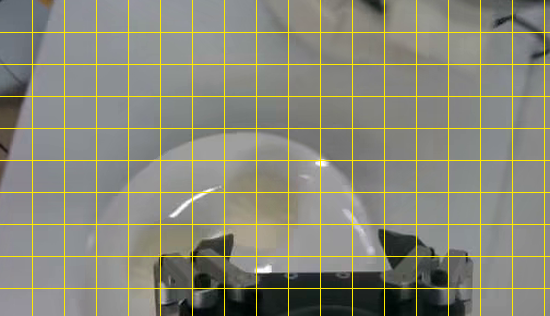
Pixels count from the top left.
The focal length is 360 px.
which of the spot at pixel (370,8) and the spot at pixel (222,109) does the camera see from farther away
the spot at pixel (222,109)

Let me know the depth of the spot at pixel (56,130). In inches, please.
about 13.6in

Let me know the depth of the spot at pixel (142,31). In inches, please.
about 14.2in

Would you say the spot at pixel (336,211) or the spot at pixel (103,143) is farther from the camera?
the spot at pixel (336,211)

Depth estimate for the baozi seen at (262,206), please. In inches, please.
about 15.6in

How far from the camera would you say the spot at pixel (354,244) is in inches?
about 16.3in

